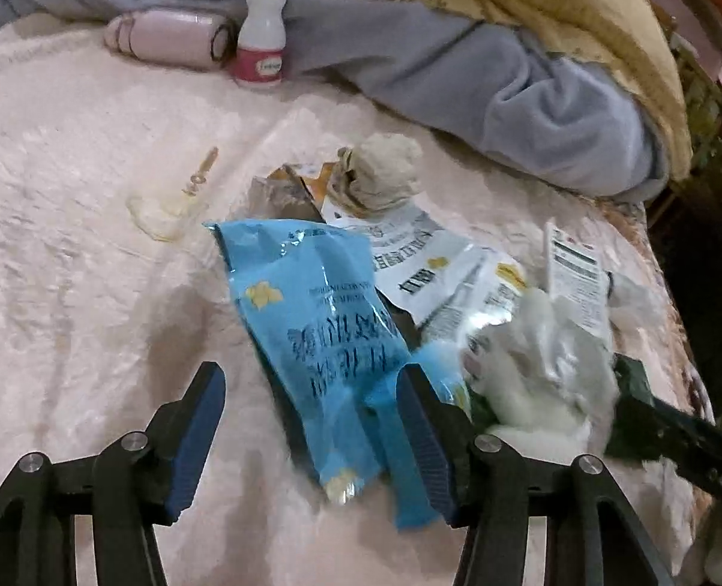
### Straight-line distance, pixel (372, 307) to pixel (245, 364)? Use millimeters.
Estimated: 66mm.

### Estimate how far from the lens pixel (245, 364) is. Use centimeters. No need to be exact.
Looks like 17cm.

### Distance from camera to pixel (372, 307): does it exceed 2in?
Yes

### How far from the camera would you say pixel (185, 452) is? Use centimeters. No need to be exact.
Estimated at 8cm.

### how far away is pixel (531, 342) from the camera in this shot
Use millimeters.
Roughly 149mm.

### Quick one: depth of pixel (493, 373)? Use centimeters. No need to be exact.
15cm from the camera.

